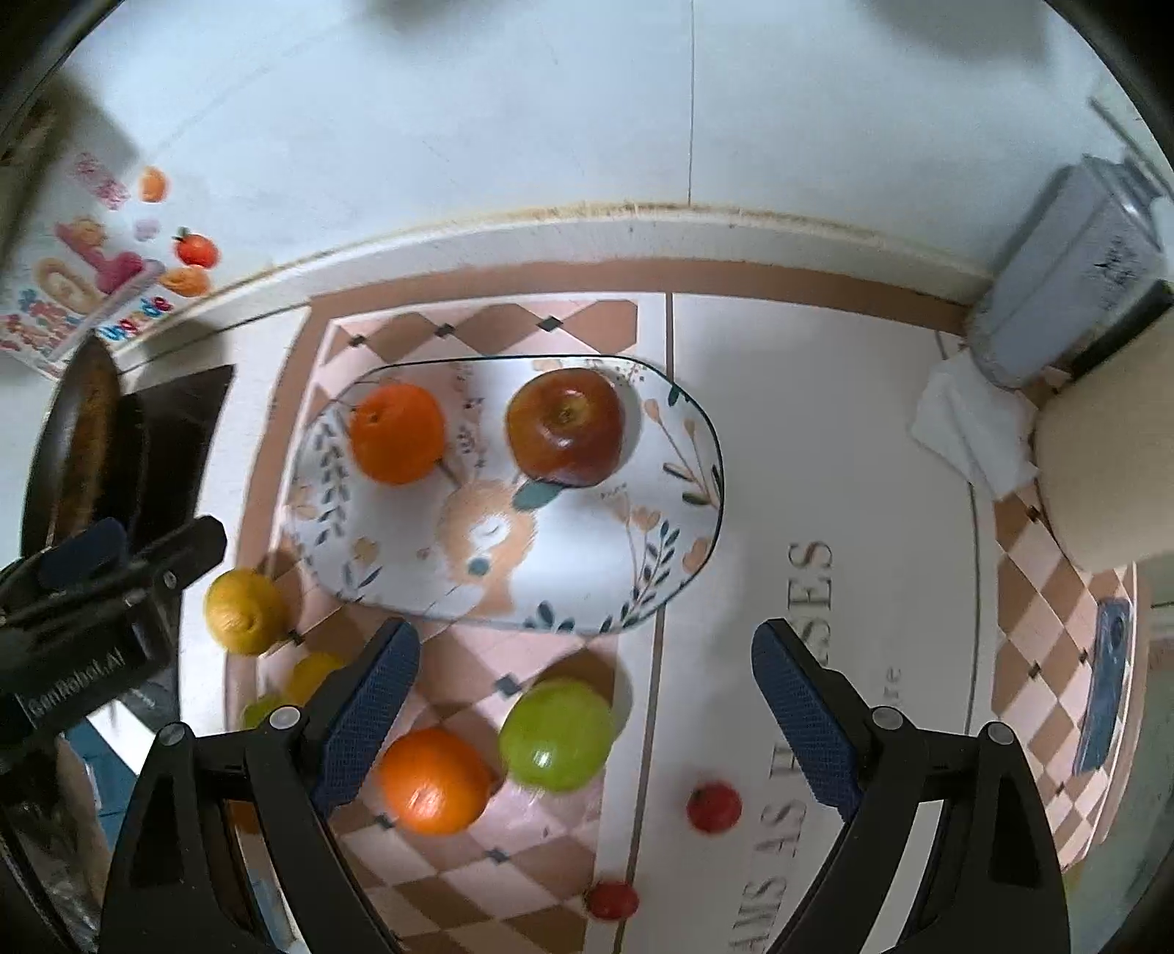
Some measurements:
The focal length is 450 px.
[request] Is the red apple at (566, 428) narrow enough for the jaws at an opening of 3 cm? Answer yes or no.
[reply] No.
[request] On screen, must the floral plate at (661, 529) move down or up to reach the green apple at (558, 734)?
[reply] down
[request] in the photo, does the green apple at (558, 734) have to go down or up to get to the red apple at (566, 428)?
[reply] up
